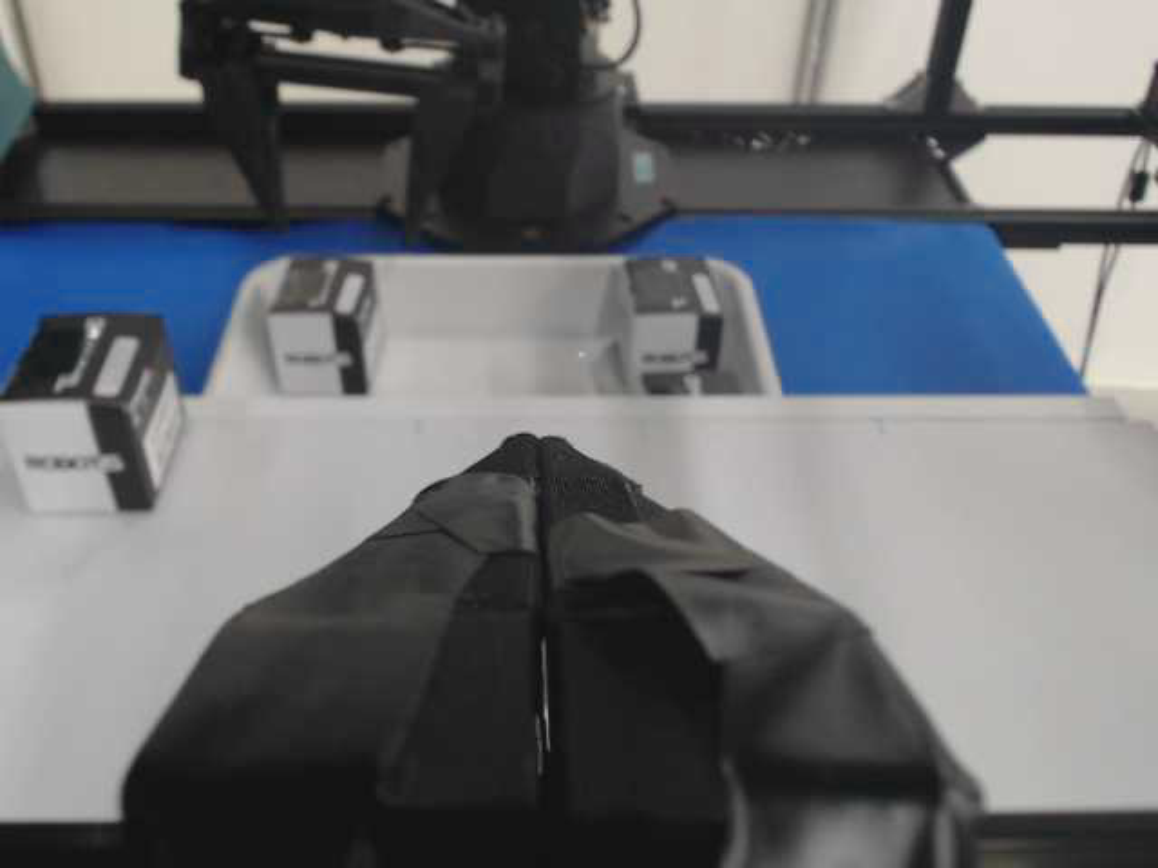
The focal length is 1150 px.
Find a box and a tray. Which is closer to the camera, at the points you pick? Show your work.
Box: pixel (91, 411), depth: about 40.4 cm
Tray: pixel (491, 310), depth: about 66.4 cm
Compare the depths: 40.4 < 66.4
Answer: box
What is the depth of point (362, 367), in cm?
60.3
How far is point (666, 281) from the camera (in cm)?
63.0
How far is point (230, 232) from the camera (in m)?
0.75
